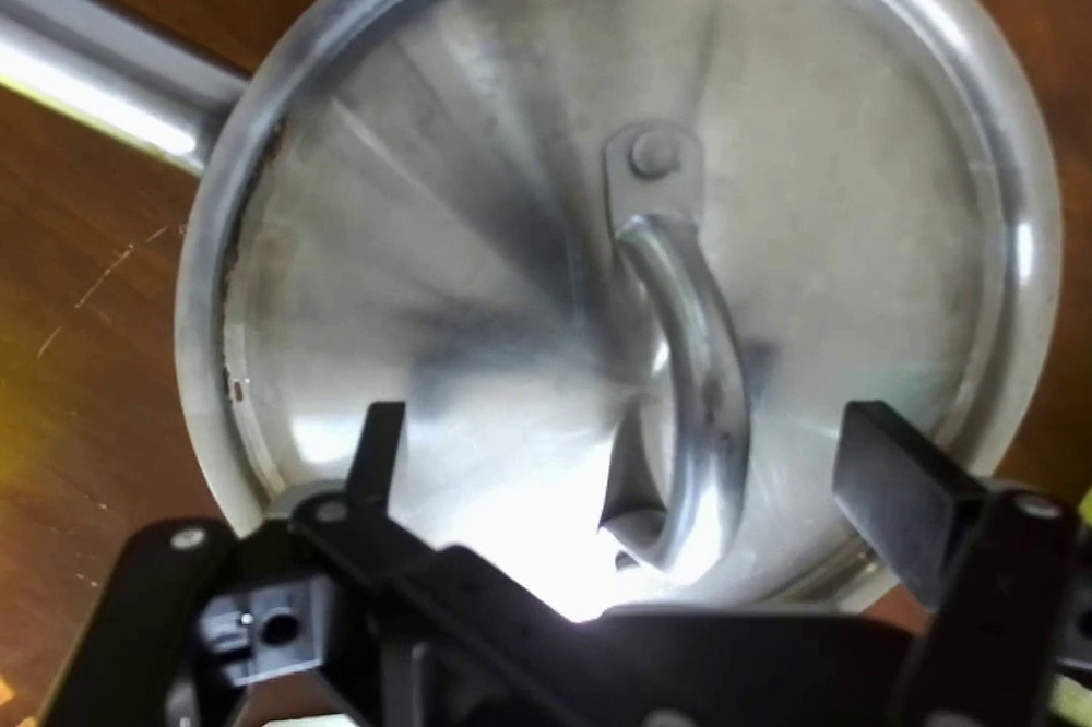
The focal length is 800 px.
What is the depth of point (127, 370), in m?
0.258
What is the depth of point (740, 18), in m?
0.152
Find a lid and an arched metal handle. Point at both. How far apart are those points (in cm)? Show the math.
Lid: at (647, 210), depth: about 16.0 cm
Arched metal handle: at (714, 417), depth: about 14.8 cm
Gap in the image plane: about 4.1 cm
Depth gap = 16.0 - 14.8 = 1.2 cm
Total distance = sqrt(gap in the image plane^2 + depth gap^2) = sqrt(4.1^2 + 1.2^2) = 4.3 cm
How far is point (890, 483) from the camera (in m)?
0.142
